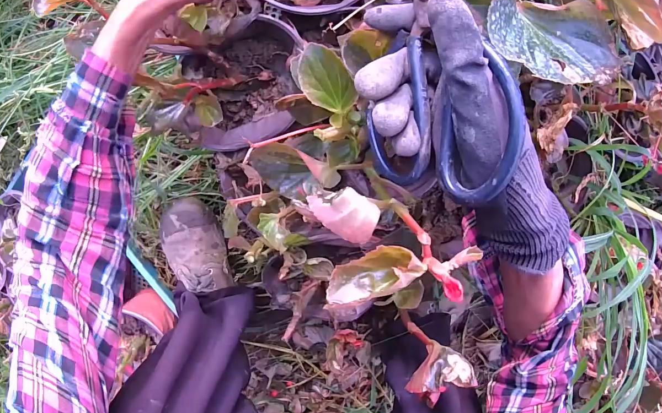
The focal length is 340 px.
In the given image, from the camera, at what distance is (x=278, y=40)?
1.107ft

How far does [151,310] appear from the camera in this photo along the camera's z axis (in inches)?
17.28

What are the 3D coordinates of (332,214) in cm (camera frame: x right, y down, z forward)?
(0.1, 0.4, 18.3)

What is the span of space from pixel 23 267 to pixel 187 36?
21.4cm

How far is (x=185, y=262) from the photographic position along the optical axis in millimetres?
432

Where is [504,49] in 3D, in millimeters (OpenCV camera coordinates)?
(93, -82, 146)

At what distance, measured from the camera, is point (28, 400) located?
4.17 inches

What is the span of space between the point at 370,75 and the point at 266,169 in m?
0.15

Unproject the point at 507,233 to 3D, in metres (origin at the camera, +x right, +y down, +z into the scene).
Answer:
(0.108, 0.013, 0.186)

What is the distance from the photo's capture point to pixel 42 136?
161 millimetres

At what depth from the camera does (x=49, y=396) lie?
115 millimetres

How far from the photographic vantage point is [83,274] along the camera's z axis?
181 mm

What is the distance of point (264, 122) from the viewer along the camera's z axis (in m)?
0.33

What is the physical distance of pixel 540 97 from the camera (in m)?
0.30
